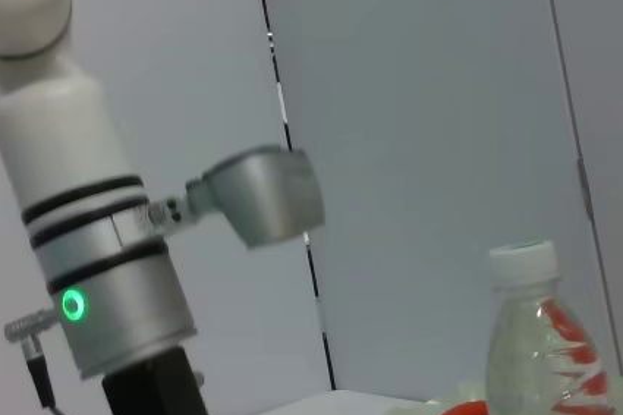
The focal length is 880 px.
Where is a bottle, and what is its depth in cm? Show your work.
Position in the image: (551, 414)
Edges: (487, 392), (606, 374)
Size in the image = sqrt((606 - 487)^2 + (392 - 374)^2) = 120 px
True size: about 5.5 cm
Distance = focal length * true size / size in the image = 880 * 5.5 / 120 = 40.3 cm
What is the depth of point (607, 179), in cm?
66.1
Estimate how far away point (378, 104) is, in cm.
86.5
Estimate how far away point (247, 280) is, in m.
0.959
